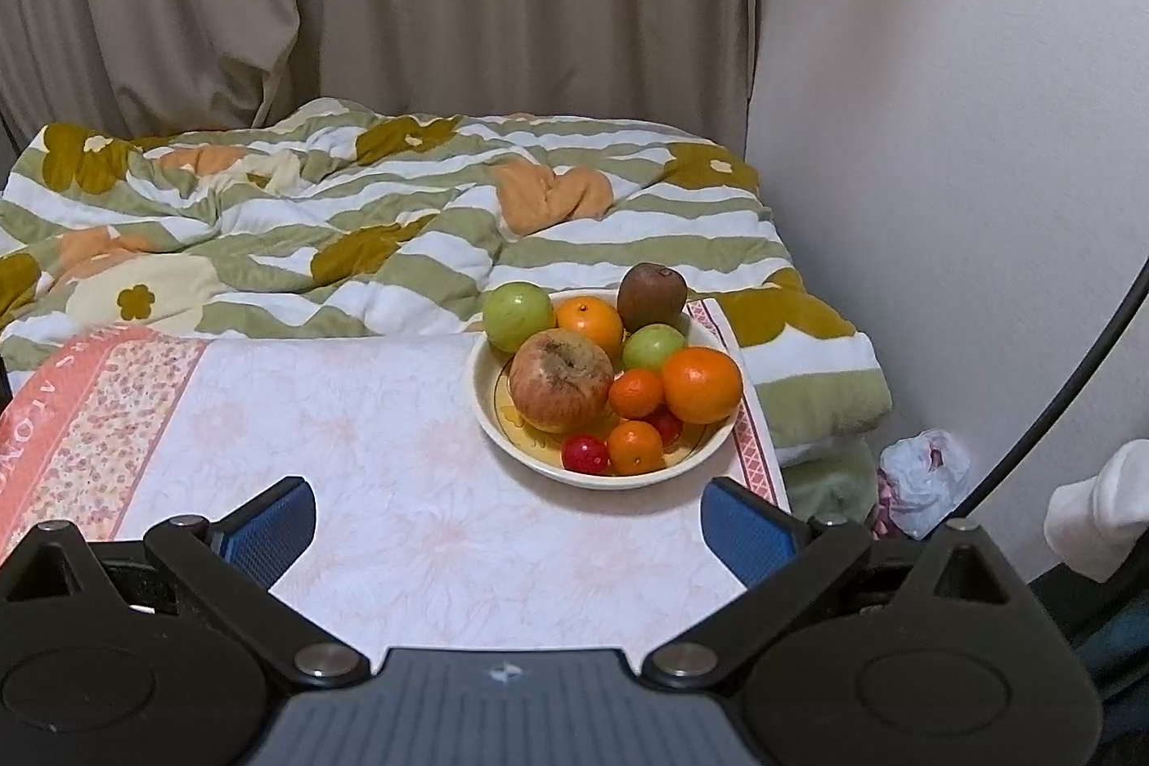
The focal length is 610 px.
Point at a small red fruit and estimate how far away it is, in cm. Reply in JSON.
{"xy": [583, 454], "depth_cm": 38.7}
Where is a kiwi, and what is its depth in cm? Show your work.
Location: (651, 294)
Endpoints: (617, 303), (686, 285)
Size in the image = √((686 − 617)² + (303 − 285)²) = 71 px
Real size ≈ 5.6 cm
Distance from the camera = focal length × real size / size in the image = 610 × 5.6 / 71 = 48.1 cm
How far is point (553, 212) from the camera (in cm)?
102.1
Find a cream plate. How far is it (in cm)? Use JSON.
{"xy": [483, 369], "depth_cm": 45.7}
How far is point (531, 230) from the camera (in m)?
1.003
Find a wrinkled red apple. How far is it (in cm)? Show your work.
Location: (560, 376)
Endpoints: (540, 429), (578, 334)
Size in the image = √((578 − 540)² + (429 − 334)²) = 102 px
Real size ≈ 6.9 cm
Distance from the camera = focal length × real size / size in the image = 610 × 6.9 / 102 = 41.3 cm
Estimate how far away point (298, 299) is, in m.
0.881
